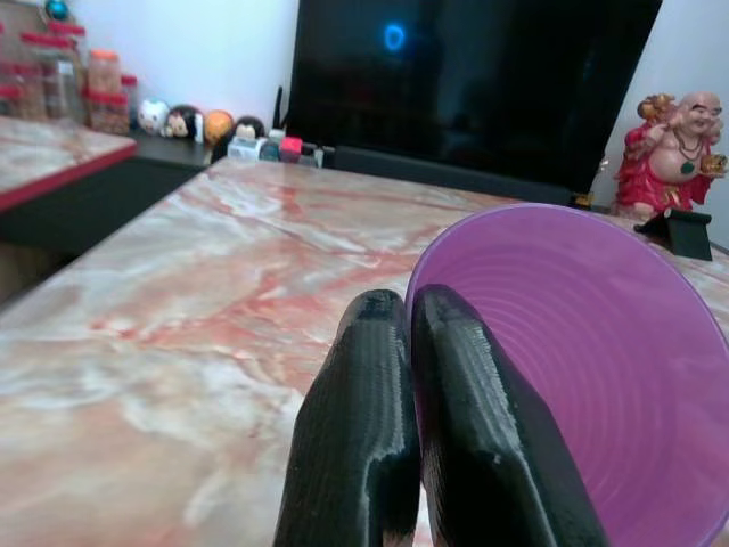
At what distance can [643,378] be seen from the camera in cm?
11.8

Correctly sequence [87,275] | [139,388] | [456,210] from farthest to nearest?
[456,210]
[87,275]
[139,388]

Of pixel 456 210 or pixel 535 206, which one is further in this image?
pixel 456 210

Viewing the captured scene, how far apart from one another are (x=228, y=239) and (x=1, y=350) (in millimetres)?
235

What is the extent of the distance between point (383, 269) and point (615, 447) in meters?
0.36

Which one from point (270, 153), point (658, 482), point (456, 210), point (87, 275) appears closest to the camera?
point (658, 482)

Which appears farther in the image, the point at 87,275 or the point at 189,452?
the point at 87,275

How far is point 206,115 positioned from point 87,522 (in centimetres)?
151.2

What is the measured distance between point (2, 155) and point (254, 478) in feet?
2.14

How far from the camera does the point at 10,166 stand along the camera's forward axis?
58.9 cm

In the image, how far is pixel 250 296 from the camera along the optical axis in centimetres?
38.4

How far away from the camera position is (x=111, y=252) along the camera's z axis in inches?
16.49

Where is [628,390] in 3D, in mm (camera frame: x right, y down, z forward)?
(69, 30, 121)

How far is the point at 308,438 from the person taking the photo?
0.205ft

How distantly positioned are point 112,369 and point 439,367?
0.895 feet

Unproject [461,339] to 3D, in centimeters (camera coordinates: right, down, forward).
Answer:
(1.5, 1.0, 7.1)

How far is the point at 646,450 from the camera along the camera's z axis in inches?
4.38

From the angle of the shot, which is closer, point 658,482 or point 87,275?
point 658,482

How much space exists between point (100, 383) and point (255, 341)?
9.8cm

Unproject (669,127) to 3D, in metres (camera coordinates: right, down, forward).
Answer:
(0.976, -0.480, 1.468)

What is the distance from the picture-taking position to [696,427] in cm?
10.2

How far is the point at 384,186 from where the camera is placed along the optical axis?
2.595 feet

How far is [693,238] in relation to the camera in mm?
729
